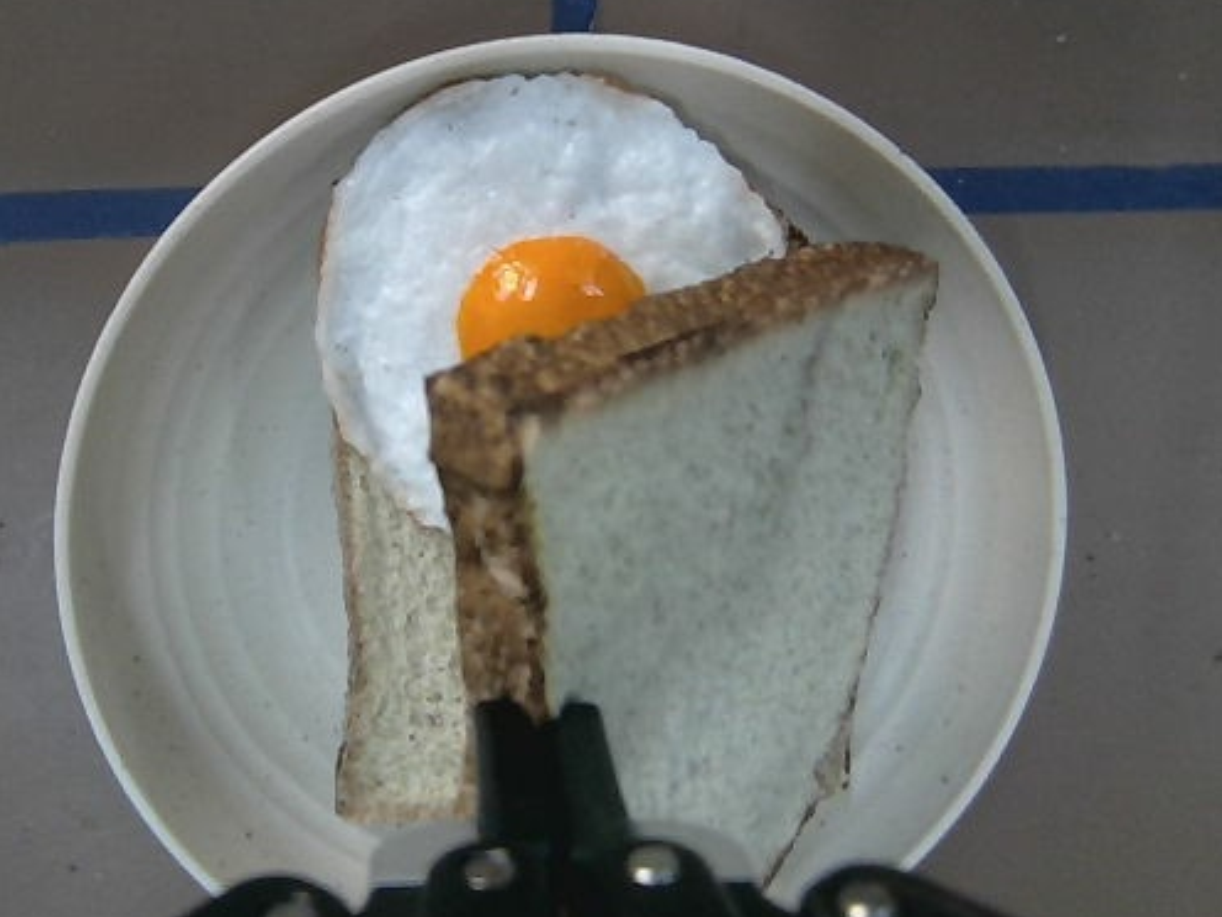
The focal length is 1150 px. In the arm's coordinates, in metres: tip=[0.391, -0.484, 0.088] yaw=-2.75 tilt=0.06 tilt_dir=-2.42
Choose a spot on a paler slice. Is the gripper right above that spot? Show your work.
Paler slice: pixel (397, 708)
Going straight down, the gripper lands at: (484, 584)
Offset right in the image ≈ -0.019 m
Offset up in the image ≈ -0.020 m
Image right, in the arm's axes = (cos(yaw), sin(yaw)) = (cos(-2.75), sin(-2.75)) = (-0.924, -0.382)
Image up, in the arm's axes = (-sin(yaw), cos(yaw)) = (0.382, -0.924)
Move = offset right × image right + offset up × image up = -0.019 × (-0.924, -0.382) + (-0.020) × (0.382, -0.924) = (0.010, 0.026) m
Goal = tip + move = (0.391, -0.484) + (0.010, 0.026) = (0.401, -0.458) m
Distance to move = √(0.010² + 0.026²) = 0.028 m
Lined up (within 0.02 m)? 0.028 ≥ 0.02, so no
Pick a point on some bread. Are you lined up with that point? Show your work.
Bread: pixel (720, 509)
Going straight down, the gripper lands at: (484, 584)
Offset right in the image ≈ 0.024 m
Offset up in the image ≈ 0.038 m
Image right, in the arm's axes = (cos(yaw), sin(yaw)) = (cos(-2.75), sin(-2.75)) = (-0.924, -0.382)
Image up, in the arm's axes = (-sin(yaw), cos(yaw)) = (0.382, -0.924)
Move = offset right × image right + offset up × image up = 0.024 × (-0.924, -0.382) + 0.038 × (0.382, -0.924) = (-0.008, -0.044) m
Goal = tip + move = (0.391, -0.484) + (-0.008, -0.044) = (0.383, -0.528) m
Distance to move = √((-0.008)² + (-0.044)²) = 0.045 m
Lined up (within 0.02 m)? 0.045 ≥ 0.02, so no
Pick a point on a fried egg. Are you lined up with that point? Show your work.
Fried egg: pixel (521, 252)
Going straight down, the gripper lands at: (484, 584)
Offset right in the image ≈ 0.005 m
Offset up in the image ≈ 0.073 m
Image right, in the arm's axes = (cos(yaw), sin(yaw)) = (cos(-2.75), sin(-2.75)) = (-0.924, -0.382)
Image up, in the arm's axes = (-sin(yaw), cos(yaw)) = (0.382, -0.924)
Move = offset right × image right + offset up × image up = 0.005 × (-0.924, -0.382) + 0.073 × (0.382, -0.924) = (0.023, -0.069) m
Goal = tip + move = (0.391, -0.484) + (0.023, -0.069) = (0.414, -0.553) m
Distance to move = √(0.023² + (-0.069)²) = 0.073 m
Lined up (within 0.02 m)? 0.073 ≥ 0.02, so no
